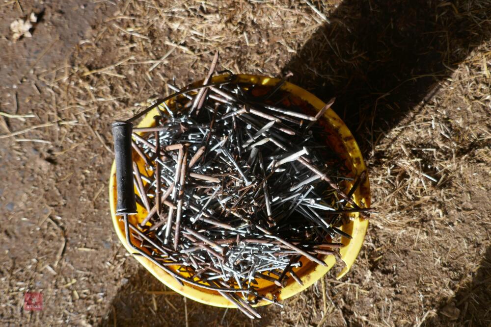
closer one (the black plastic handle grip at x=124, y=168, point x=346, y=174) = The black plastic handle grip at x=124, y=168.
farther one between point x=214, y=26 and the pile of nails at x=238, y=188 = Point x=214, y=26.
distance between point x=214, y=26 and the yellow bucket at x=309, y=266 = 38.7 cm.
the yellow bucket at x=309, y=266 distance to camera = 55.6 cm.
point x=347, y=71 depth (from camera) = 69.7 cm.
